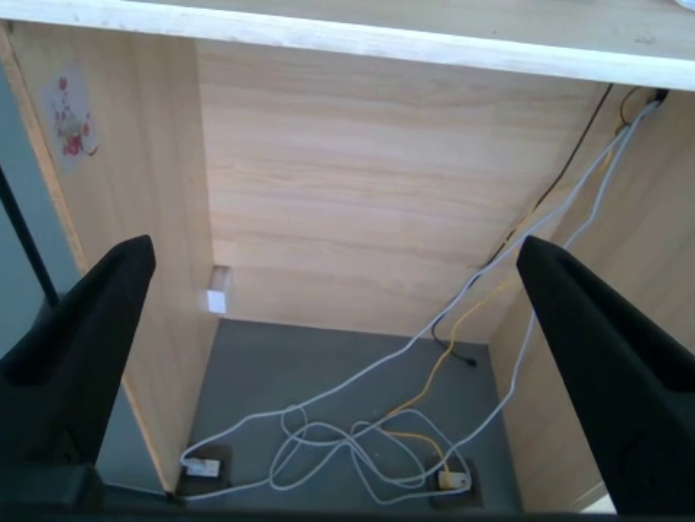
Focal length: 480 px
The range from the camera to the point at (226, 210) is 1.035 m.
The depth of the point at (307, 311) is 1.276 m.
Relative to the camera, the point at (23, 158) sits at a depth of 0.358 m.
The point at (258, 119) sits 0.889 m from the camera.
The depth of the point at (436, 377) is 1.268 m.
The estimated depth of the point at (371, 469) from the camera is 1.095 m.
